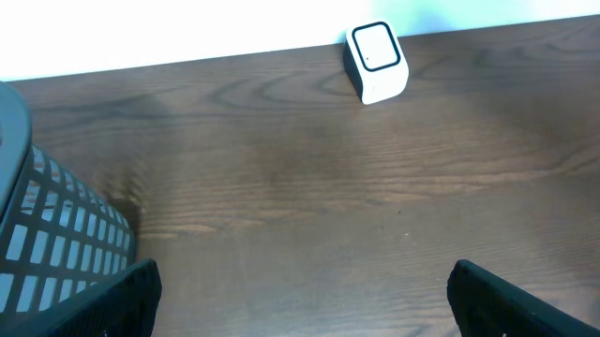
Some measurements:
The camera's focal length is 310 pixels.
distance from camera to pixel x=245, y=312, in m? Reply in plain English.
The distance from the camera to pixel x=245, y=312 is 0.429 m.
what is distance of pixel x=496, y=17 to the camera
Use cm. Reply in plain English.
The range from the camera to pixel x=496, y=17 is 63.4 cm.
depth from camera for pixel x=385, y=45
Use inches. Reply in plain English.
The camera is separated from pixel x=385, y=45 by 20.9 in.
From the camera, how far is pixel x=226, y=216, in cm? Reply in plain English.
The range from the camera to pixel x=226, y=216 is 48.4 cm.
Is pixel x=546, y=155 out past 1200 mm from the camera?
nope
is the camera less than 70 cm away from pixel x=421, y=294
yep
